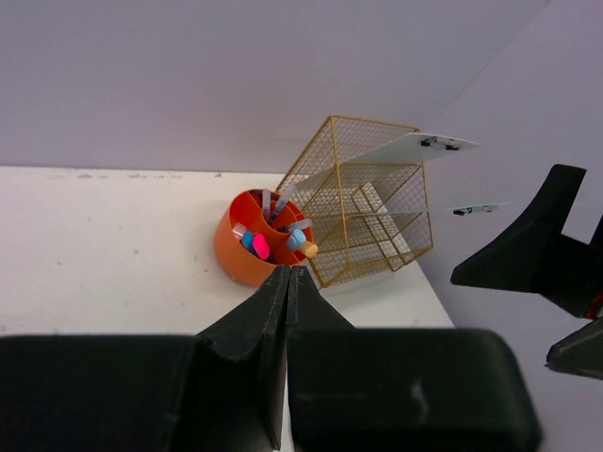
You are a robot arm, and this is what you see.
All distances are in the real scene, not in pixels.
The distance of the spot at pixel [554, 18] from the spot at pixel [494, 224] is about 0.410 m.
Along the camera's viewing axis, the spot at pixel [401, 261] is 0.851 m out.
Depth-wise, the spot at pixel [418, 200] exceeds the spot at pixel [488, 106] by 0.133 m.
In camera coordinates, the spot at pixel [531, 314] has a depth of 0.750 m.
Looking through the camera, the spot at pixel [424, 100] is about 0.804 m away.
